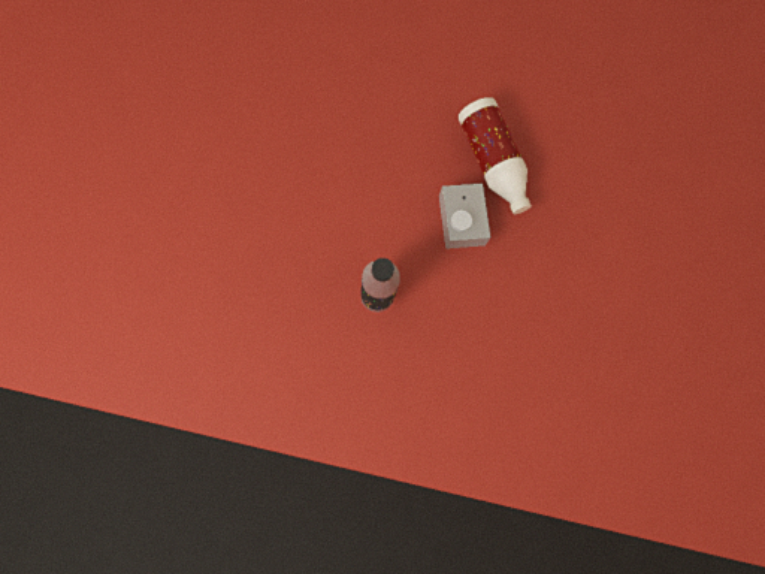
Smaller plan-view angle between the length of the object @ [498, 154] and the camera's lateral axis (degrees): 69 degrees
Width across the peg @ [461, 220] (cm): 3 centimeters
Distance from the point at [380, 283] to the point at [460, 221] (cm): 20 centimeters
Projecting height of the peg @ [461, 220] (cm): 1 centimeter
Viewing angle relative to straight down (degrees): 15 degrees
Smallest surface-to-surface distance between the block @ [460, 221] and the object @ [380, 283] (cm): 11 centimeters
